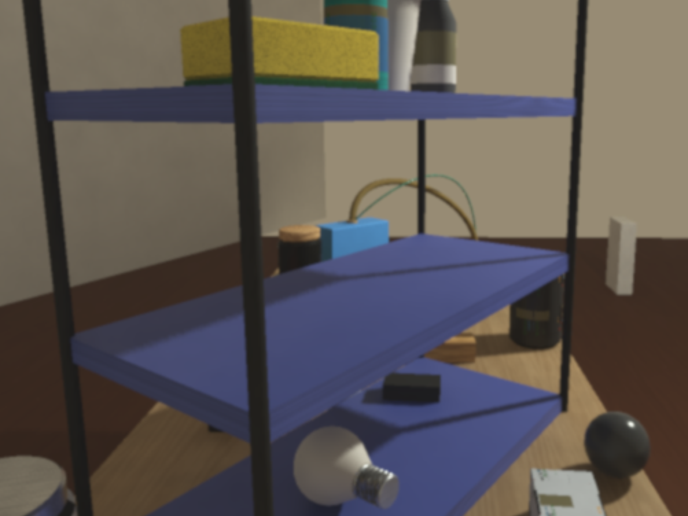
The block at [412, 387] vs the ball at [617, 445], which is nearer the lens? The ball.
Say how far the ball at [617, 445] is from the bottle at [434, 43]. 40.6 centimetres.
Estimate the camera's range to the sponge at [283, 55]. 33.7 centimetres.
Would you say the bottle at [434, 43] lies more than 80 centimetres from where the camera is? Answer yes or no. No.
